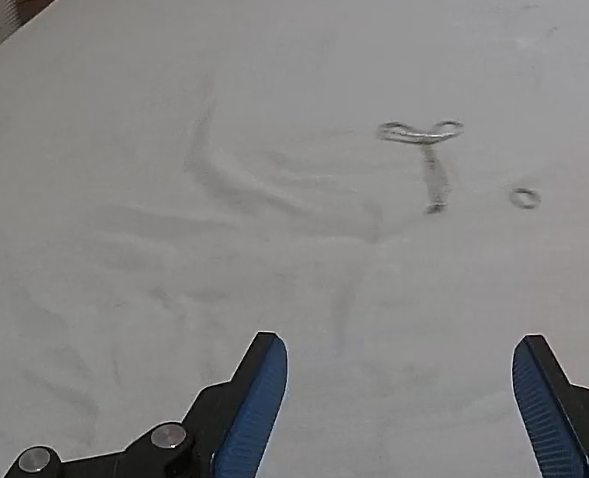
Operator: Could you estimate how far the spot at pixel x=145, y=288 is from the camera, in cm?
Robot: Roughly 32.5 centimeters.
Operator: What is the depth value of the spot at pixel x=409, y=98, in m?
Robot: Roughly 0.451 meters.
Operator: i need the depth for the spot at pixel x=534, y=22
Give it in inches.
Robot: Roughly 22.9 inches.
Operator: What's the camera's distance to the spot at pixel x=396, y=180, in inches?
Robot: Roughly 14.5 inches.
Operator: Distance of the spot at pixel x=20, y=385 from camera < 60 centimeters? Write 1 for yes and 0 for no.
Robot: 1
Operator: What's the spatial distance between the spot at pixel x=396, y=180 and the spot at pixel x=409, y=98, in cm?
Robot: Roughly 12.8 centimeters.
